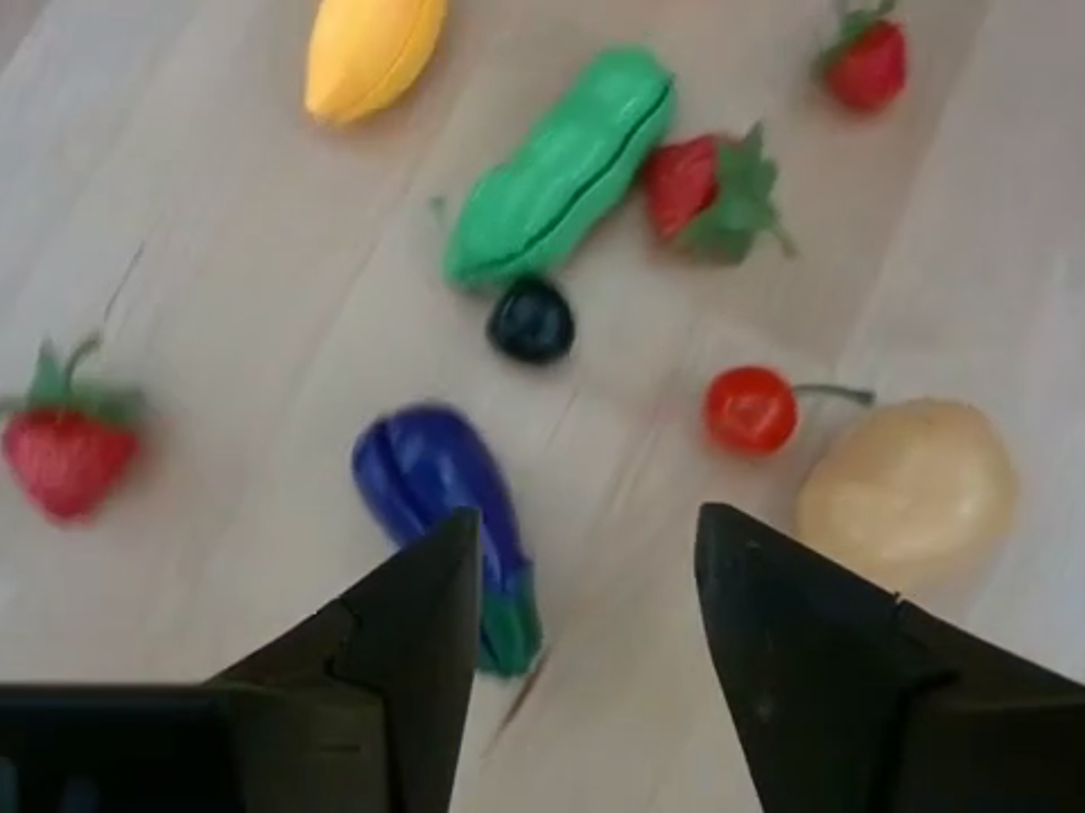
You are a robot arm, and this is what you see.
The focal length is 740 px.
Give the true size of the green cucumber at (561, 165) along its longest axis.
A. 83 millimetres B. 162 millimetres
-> A. 83 millimetres
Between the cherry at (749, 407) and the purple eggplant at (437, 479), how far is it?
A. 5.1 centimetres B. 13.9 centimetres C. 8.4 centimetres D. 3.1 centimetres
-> C. 8.4 centimetres
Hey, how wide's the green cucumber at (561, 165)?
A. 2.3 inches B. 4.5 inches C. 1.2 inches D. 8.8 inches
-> C. 1.2 inches
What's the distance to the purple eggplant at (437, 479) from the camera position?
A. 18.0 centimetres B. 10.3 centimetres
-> A. 18.0 centimetres
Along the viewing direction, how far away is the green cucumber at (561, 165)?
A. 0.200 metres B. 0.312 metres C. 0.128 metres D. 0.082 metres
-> A. 0.200 metres
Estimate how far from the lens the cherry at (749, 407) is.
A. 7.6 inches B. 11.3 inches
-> A. 7.6 inches
